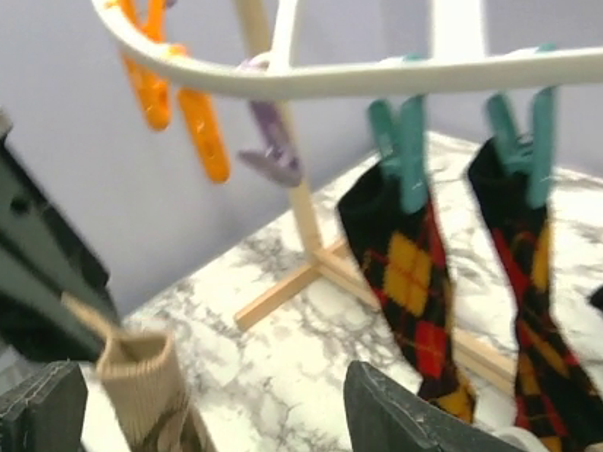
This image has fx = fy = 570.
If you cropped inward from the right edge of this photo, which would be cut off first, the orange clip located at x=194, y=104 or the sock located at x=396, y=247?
the sock
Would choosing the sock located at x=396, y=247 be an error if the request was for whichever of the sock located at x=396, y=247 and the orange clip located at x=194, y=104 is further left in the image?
yes
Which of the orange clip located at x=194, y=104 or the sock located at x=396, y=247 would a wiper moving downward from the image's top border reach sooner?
the orange clip
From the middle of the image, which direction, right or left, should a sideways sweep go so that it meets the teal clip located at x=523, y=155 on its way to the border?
right
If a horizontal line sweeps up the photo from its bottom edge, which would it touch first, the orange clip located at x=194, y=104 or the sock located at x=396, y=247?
the sock
